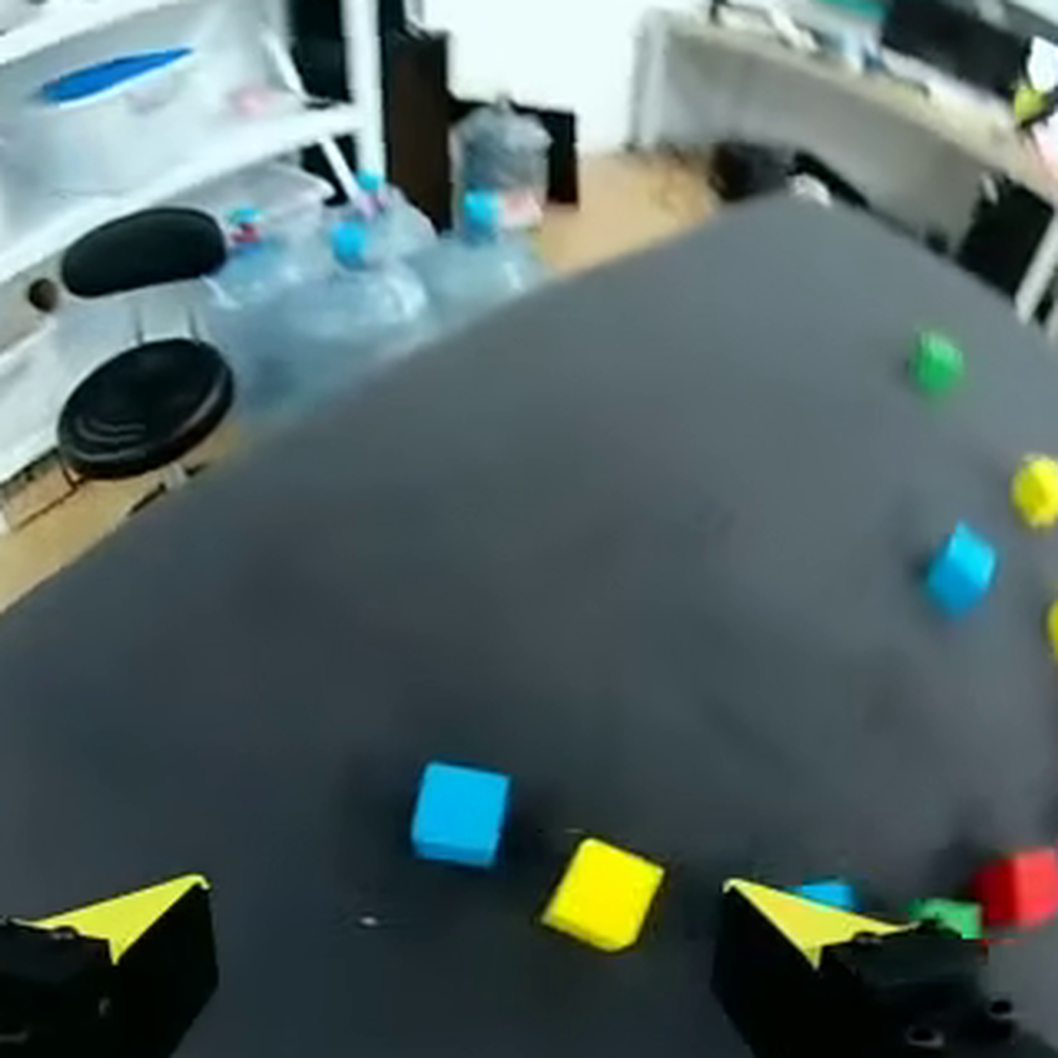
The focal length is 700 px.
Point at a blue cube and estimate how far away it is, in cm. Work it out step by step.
Position in the image: (456, 827)
Endpoints: (450, 860), (467, 769)
Span in pixels = √((467 − 450)² + (860 − 769)²) = 93 px
True span ≈ 3.3 cm
Distance from the camera = focal length × true span / span in pixels = 700 × 3.3 / 93 = 24.8 cm
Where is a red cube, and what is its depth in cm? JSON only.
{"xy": [1016, 887], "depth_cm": 21.4}
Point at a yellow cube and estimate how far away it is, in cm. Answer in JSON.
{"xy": [605, 893], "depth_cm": 22.7}
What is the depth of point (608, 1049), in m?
0.221
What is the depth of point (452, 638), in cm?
31.4
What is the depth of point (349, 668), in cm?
30.6
